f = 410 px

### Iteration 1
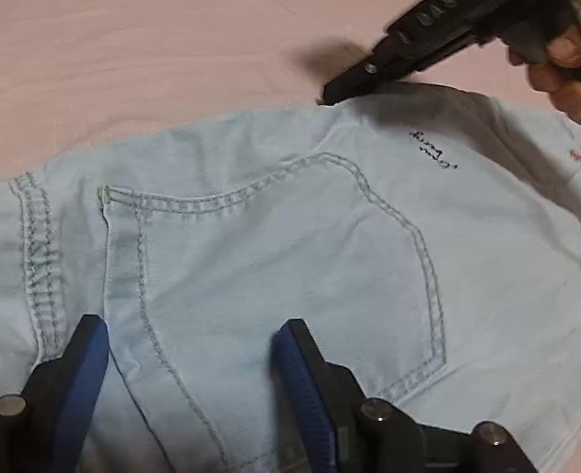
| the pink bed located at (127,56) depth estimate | 22cm |
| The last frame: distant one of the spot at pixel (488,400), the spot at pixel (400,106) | the spot at pixel (400,106) |
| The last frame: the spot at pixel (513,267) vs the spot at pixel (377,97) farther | the spot at pixel (377,97) |

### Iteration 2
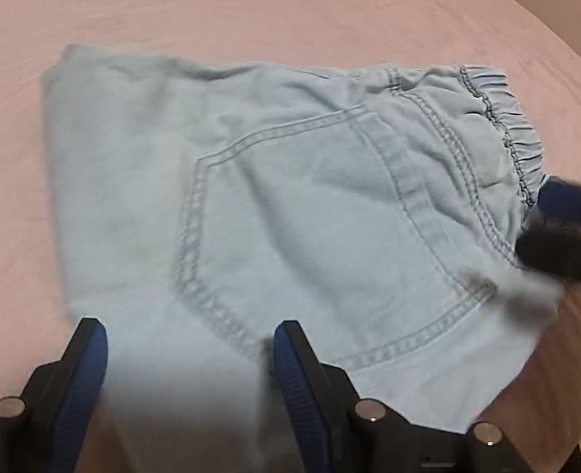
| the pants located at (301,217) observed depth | 15cm |
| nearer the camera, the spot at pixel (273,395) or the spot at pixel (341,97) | the spot at pixel (273,395) |
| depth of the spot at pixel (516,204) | 18cm |
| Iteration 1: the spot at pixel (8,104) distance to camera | 17cm |
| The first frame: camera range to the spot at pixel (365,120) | 21cm |

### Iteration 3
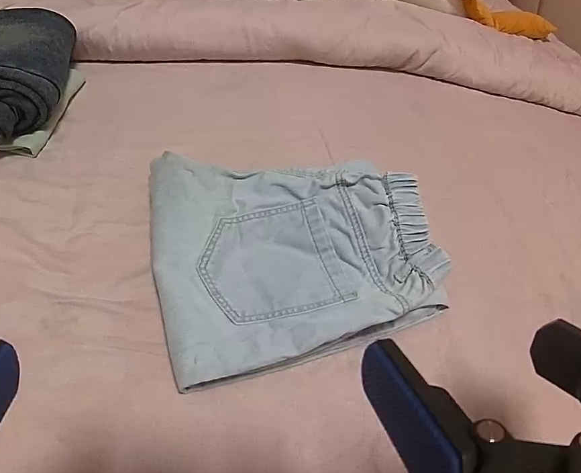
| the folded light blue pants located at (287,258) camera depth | 34cm |
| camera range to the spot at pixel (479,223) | 43cm |
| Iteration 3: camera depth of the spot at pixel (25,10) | 41cm |
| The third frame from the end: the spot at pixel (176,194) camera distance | 14cm |
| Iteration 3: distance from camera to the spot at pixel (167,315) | 29cm |
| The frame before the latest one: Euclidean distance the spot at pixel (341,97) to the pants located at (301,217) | 7cm |
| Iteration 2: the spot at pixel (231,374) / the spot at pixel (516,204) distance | 15cm |
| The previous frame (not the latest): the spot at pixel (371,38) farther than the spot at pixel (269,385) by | 19cm |
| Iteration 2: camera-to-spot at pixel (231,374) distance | 12cm |
